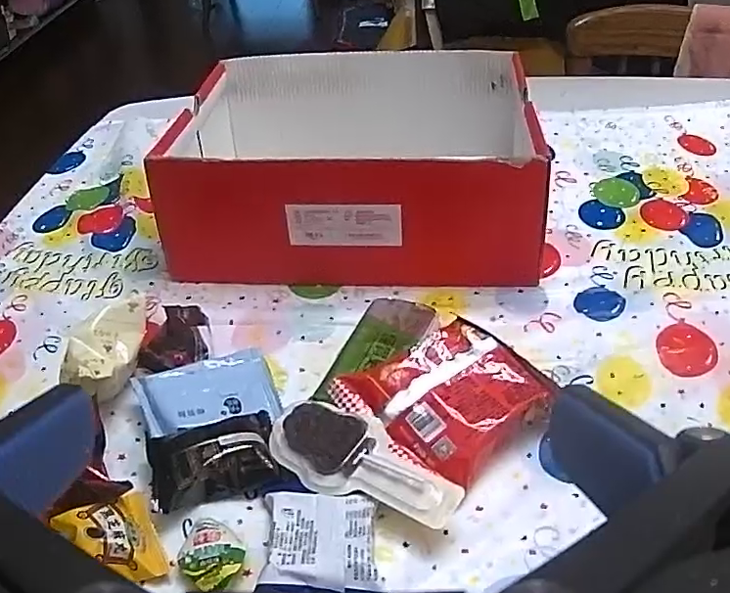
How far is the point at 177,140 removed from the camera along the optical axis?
0.537 meters

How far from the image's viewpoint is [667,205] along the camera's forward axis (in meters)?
0.602

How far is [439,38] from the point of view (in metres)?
2.158

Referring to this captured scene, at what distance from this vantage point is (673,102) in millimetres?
782

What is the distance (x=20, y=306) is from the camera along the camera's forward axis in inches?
21.24

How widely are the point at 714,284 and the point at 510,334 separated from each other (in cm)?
17.3

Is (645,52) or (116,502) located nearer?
(116,502)

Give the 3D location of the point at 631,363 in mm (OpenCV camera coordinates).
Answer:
(174, 46, 454)

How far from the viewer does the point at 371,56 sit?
2.114ft

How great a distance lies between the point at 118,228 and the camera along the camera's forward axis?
0.624 m

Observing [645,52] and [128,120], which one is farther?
[645,52]

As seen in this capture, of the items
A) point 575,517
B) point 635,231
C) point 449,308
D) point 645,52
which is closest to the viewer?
point 575,517

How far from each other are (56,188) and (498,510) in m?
0.552

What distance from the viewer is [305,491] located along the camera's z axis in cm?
39.0

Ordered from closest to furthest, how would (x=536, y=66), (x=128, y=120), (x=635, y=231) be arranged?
1. (x=635, y=231)
2. (x=128, y=120)
3. (x=536, y=66)

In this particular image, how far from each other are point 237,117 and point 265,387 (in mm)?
340

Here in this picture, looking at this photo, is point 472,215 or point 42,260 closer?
point 472,215

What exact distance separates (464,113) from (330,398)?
13.86 inches

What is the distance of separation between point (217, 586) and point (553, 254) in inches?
14.15

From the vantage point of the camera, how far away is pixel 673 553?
0.070m

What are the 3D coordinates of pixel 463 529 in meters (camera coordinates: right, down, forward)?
(0.052, 0.123, 0.369)

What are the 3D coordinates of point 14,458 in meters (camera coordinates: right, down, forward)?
(-0.050, 0.024, 0.095)

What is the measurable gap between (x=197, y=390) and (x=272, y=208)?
0.142 meters
